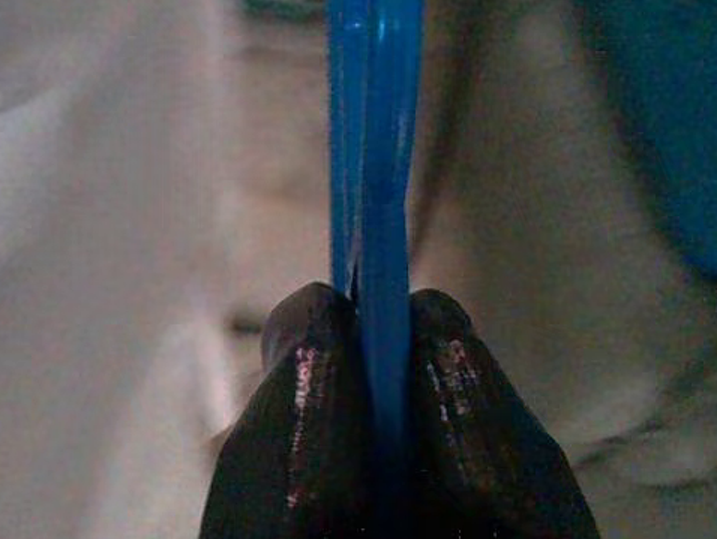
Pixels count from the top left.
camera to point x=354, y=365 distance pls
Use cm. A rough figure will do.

Close to 7 centimeters.

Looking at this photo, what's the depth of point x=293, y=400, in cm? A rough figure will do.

It's roughly 6 centimeters from the lens.

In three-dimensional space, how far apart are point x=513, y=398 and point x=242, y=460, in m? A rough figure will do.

Around 0.03 meters, point to point.

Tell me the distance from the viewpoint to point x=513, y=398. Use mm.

That's 69 millimeters.

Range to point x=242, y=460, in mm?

Roughly 60 millimeters from the viewpoint.

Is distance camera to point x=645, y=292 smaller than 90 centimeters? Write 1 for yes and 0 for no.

1

